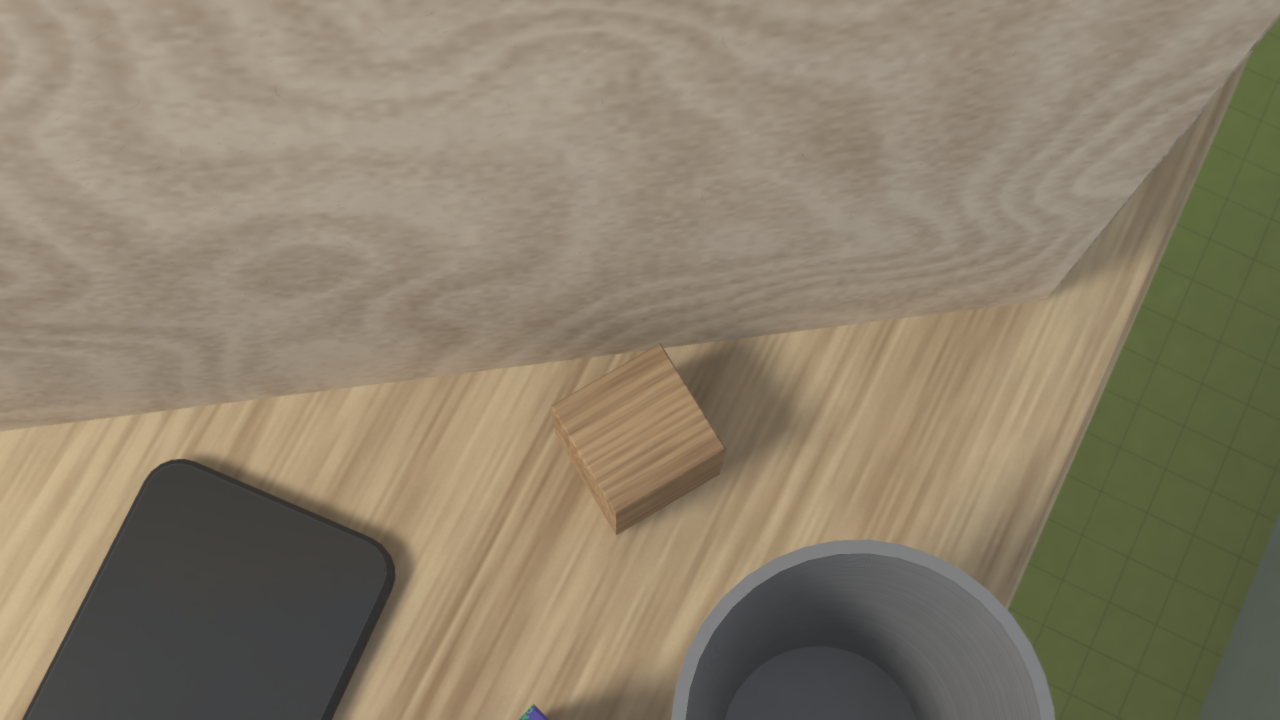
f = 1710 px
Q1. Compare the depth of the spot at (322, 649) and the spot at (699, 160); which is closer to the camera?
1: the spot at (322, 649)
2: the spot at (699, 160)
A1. 2

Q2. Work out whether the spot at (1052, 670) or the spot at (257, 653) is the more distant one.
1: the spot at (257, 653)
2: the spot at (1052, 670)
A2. 2

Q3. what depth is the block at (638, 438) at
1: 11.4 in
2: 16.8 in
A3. 2

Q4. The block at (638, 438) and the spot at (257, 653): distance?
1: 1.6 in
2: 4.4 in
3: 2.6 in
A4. 2

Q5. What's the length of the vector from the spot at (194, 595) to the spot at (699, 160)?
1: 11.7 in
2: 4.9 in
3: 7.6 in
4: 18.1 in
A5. 3

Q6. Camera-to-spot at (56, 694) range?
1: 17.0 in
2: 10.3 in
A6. 1

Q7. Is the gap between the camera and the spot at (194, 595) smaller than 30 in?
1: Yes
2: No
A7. 1

